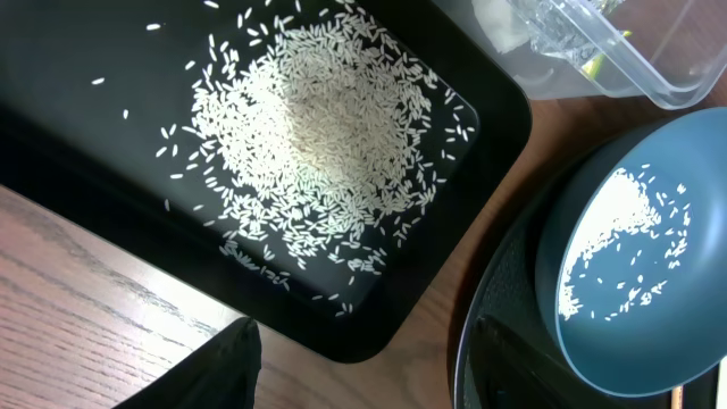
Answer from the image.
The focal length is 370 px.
From the camera, how far is the spot at column 64, row 36 in cm?
18.9cm
quick check: the spot at column 707, row 273 or the shallow black bin seen at column 69, row 115 closer to cam?
the shallow black bin seen at column 69, row 115
For the spot at column 361, row 305 and the spot at column 244, row 300, whose distance to the camera is larger?
the spot at column 361, row 305
